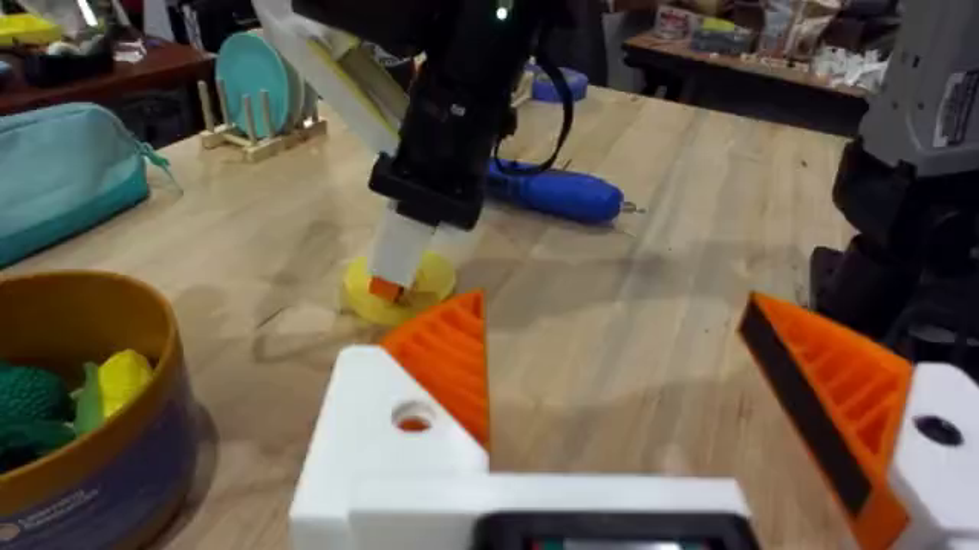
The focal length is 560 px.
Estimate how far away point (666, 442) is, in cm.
35.0
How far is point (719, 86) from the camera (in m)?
1.771
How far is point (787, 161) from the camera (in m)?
0.721
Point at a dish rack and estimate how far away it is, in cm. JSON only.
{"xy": [222, 135], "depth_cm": 66.6}
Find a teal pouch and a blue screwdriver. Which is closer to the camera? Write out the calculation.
Teal pouch: at (72, 155), depth ≈ 48.6 cm
Blue screwdriver: at (572, 196), depth ≈ 54.9 cm
Depths: 48.6 < 54.9
Answer: teal pouch
